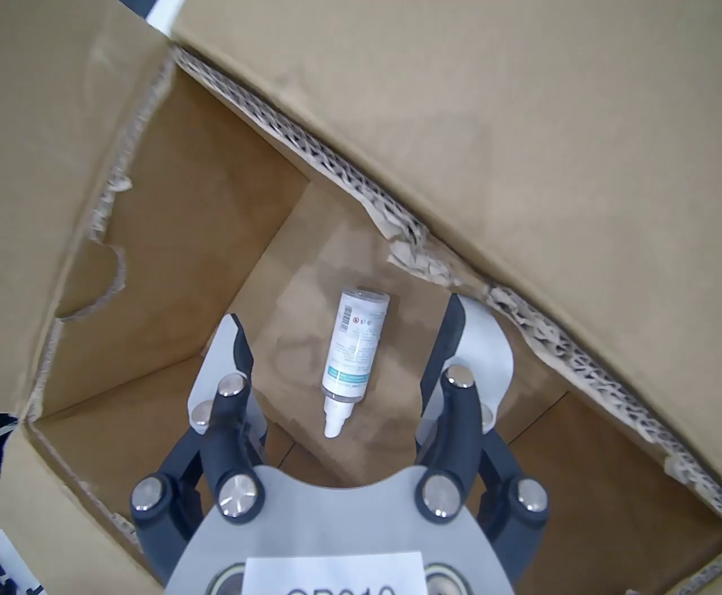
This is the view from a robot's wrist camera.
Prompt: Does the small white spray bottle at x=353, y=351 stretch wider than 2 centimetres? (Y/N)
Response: Y

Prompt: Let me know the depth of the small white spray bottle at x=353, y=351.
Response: Looks like 22.2 centimetres.

